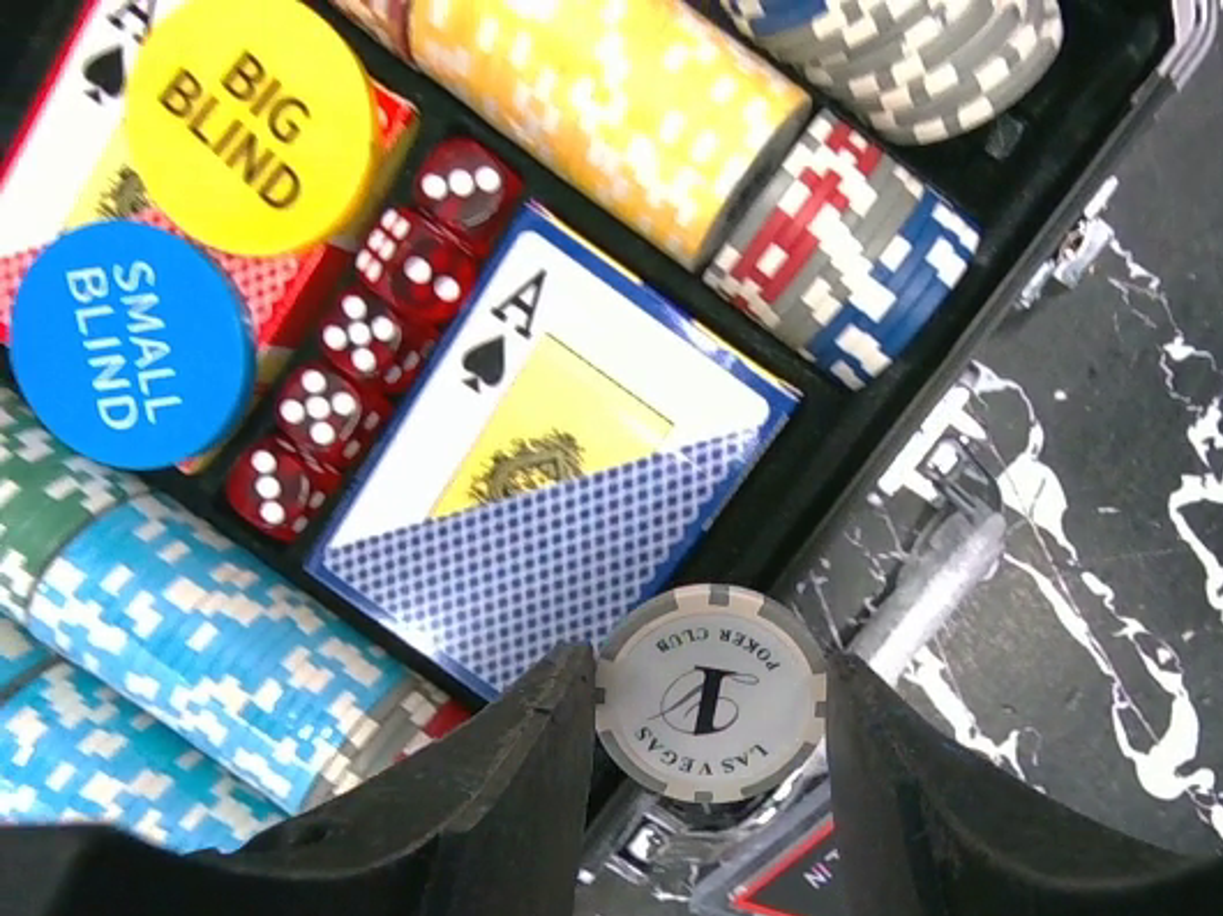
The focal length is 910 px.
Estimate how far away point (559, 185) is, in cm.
18.3
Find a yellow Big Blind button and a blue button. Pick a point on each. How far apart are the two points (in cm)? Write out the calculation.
Yellow Big Blind button: at (248, 114), depth ≈ 17.6 cm
Blue button: at (130, 333), depth ≈ 18.3 cm
Gap in the image plane ≈ 5.0 cm
Depth gap = 18.3 - 17.6 = 0.7 cm
Straight-line distance = √(gap in the image plane² + depth gap²) = √(5.0² + 0.7²) = 5.0 cm
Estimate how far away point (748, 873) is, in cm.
22.2
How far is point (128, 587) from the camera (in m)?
0.18
